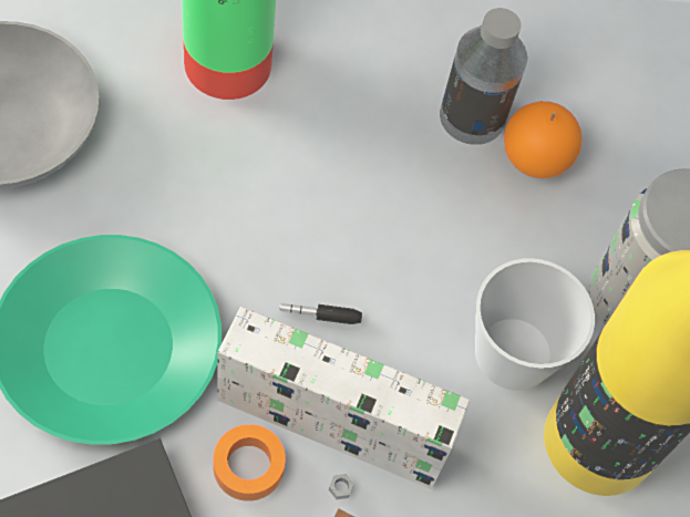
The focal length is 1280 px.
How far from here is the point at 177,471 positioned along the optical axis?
0.94 metres

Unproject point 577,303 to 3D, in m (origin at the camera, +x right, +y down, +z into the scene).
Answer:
(0.176, 0.034, 0.964)

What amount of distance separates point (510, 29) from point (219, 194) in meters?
0.27

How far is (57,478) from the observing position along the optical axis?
897mm

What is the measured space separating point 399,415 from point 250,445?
13.7 centimetres

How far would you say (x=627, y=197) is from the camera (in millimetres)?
1089

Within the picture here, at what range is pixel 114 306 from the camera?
1.00m

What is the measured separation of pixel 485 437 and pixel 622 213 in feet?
0.79

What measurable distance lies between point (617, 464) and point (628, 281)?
5.61 inches

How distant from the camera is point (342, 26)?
1145mm

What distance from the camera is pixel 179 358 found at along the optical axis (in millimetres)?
978

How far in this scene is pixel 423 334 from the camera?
3.323ft

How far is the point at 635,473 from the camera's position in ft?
3.01

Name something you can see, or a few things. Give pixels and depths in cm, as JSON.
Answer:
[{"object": "plate", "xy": [105, 339], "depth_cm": 98.3}, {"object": "cup", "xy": [529, 322], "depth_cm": 102.0}, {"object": "bottle", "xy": [661, 363], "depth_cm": 76.3}]

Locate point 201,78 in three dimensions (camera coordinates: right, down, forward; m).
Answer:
(-0.122, -0.153, 1.081)
